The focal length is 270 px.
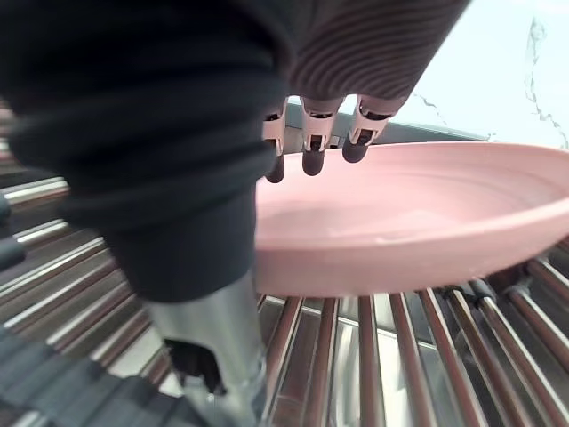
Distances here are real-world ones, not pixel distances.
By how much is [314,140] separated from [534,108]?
0.345 metres

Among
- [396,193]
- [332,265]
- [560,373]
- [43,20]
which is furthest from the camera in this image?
[396,193]

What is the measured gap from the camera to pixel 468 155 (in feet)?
0.591

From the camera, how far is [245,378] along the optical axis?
63 millimetres

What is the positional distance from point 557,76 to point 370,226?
0.326m

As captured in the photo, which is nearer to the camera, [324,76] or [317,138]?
[324,76]

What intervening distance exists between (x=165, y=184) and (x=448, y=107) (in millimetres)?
387

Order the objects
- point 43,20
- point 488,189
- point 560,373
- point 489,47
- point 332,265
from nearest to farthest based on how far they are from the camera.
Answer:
point 43,20 < point 332,265 < point 560,373 < point 488,189 < point 489,47

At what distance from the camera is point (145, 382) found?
0.241ft

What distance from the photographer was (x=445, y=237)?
0.201 feet

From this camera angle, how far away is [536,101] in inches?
12.02

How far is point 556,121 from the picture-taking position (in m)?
0.307

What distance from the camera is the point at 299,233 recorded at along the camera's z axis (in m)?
0.171

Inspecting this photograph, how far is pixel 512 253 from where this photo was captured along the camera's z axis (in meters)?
0.069

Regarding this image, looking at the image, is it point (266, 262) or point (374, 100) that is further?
point (374, 100)

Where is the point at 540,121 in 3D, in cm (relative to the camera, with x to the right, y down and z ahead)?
(30.9, -12.2, 31.1)

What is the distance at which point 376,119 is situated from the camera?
11.2 centimetres

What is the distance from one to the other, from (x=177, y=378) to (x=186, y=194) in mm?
45

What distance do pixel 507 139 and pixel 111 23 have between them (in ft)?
1.391

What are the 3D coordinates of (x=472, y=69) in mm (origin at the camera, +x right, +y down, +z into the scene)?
(226, -179, 308)

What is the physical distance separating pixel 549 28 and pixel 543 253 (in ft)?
1.072

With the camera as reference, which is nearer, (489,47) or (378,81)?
(378,81)

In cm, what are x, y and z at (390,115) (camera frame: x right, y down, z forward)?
(4.6, -4.5, 11.0)
